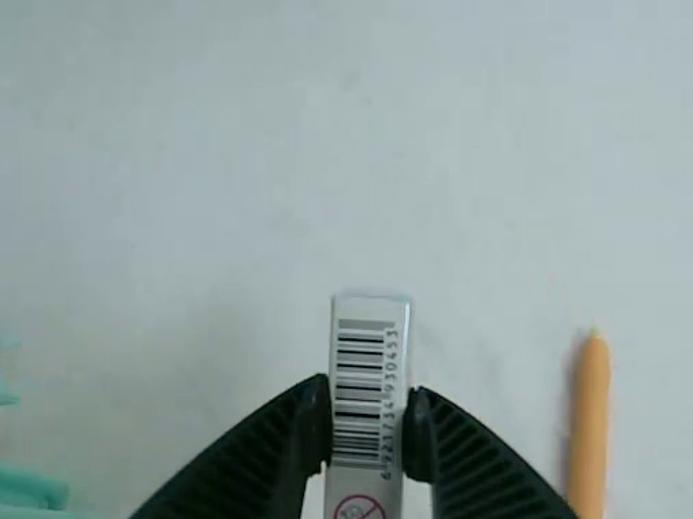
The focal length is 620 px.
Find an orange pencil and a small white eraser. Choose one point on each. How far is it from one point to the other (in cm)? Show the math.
Orange pencil: at (589, 429), depth ≈ 22.4 cm
Small white eraser: at (369, 388), depth ≈ 13.5 cm
Gap across the image ≈ 8.2 cm
Depth gap = 22.4 − 13.5 = 8.9 cm
Total distance = √(gap across the image² + depth gap²) = √(8.2² + 8.9²) = 12.1 cm
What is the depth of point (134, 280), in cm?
25.4
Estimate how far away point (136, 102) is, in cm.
28.2
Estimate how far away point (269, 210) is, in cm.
26.3
